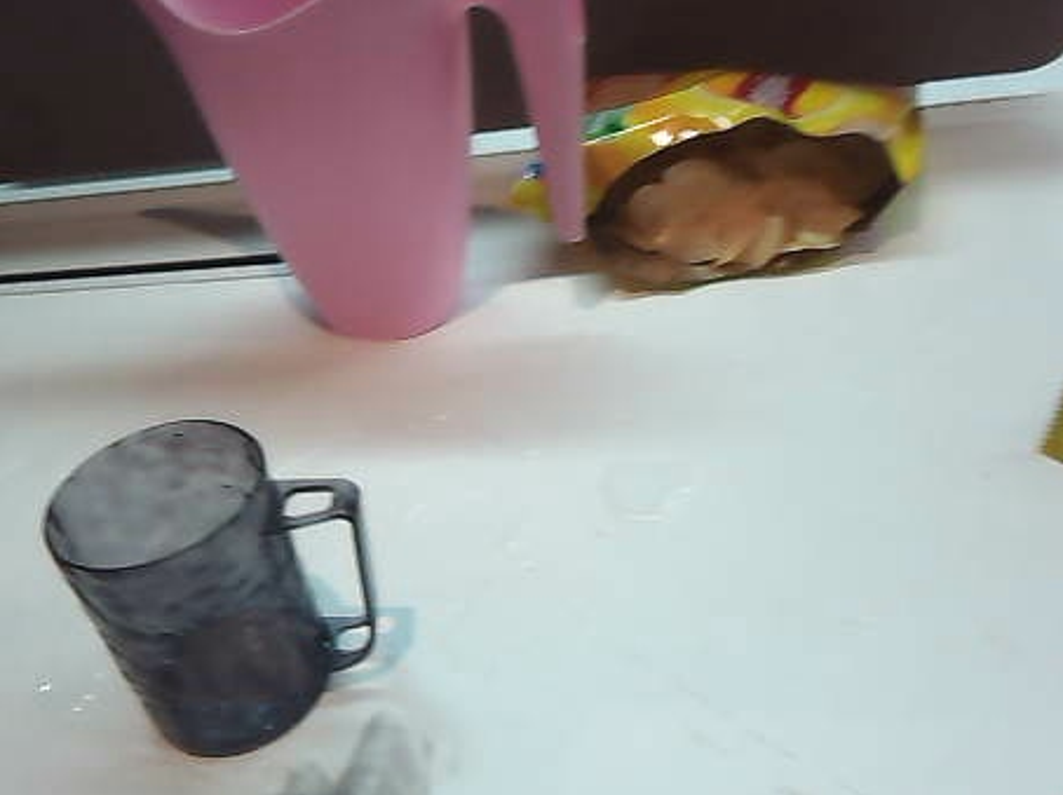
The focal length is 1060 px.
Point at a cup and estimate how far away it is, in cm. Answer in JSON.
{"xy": [165, 528], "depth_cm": 37.3}
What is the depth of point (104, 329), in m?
0.676
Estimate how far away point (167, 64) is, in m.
0.774
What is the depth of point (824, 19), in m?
0.650
